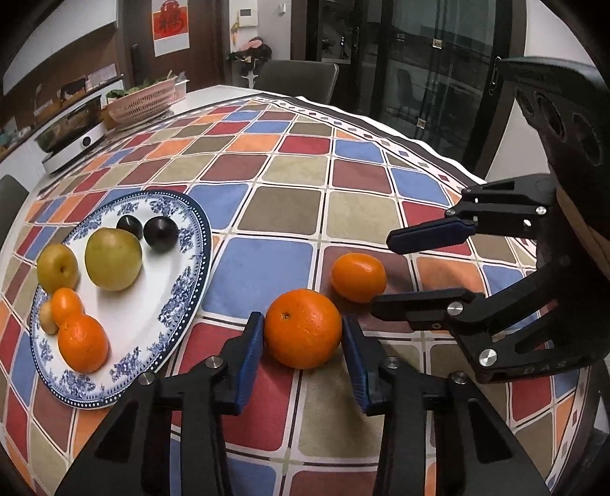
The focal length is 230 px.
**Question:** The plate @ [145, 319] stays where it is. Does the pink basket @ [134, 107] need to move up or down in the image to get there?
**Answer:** Down.

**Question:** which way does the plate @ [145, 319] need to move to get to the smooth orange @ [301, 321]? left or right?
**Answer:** Right.

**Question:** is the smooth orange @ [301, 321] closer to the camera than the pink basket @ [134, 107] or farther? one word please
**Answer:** Closer.

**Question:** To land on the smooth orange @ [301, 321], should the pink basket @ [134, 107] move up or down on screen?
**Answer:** Down.

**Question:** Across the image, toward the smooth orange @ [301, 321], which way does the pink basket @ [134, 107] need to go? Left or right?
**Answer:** Right.

